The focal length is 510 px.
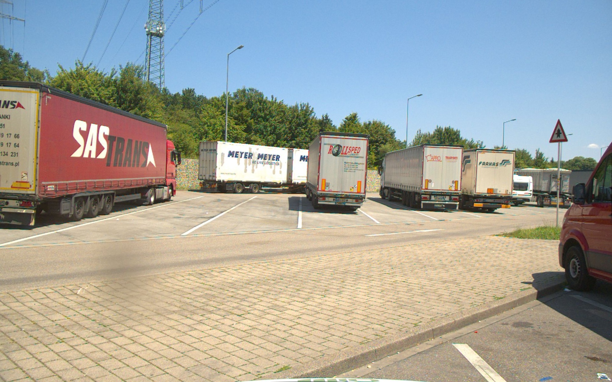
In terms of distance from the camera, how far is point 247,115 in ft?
184

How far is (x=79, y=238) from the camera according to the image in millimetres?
13969

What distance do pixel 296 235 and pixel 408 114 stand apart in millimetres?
56231

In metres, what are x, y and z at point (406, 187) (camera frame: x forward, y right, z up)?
(36.45, 6.75, 0.02)

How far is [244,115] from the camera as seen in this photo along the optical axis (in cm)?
5571

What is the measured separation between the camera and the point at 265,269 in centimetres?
844

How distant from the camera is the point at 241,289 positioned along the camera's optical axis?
7.00m

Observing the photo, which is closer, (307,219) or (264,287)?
(264,287)

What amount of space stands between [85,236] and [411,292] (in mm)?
10497

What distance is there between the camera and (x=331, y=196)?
92.2 ft

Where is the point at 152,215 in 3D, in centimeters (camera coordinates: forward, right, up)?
(2082, -643, -107)

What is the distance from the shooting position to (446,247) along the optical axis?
39.8 ft

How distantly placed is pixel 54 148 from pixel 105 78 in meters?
32.8

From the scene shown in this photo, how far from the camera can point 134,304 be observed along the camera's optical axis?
590 cm

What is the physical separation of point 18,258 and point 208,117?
4313 centimetres

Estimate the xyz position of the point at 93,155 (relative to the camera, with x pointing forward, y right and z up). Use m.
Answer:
(18.37, -7.75, 1.12)

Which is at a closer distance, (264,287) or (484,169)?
(264,287)

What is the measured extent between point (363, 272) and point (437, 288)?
138cm

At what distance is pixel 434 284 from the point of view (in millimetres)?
7736

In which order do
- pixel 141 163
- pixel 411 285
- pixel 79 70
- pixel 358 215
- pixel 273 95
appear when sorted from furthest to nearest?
pixel 273 95 → pixel 79 70 → pixel 358 215 → pixel 141 163 → pixel 411 285

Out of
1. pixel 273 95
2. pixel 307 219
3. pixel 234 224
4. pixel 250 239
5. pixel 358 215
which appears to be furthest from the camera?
pixel 273 95

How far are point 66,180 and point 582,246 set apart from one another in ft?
48.3
